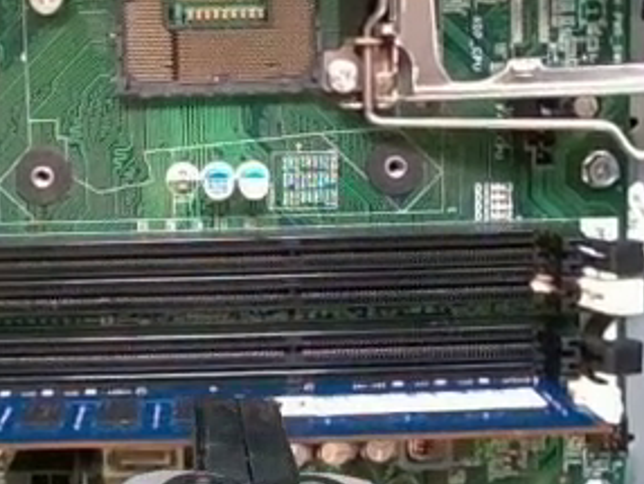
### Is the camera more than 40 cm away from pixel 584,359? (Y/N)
N

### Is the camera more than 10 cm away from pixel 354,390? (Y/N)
Y

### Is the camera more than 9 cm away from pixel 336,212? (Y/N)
Y

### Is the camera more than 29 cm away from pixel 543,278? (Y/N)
N

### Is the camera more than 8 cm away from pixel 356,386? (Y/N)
Y

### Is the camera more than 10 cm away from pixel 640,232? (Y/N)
Y

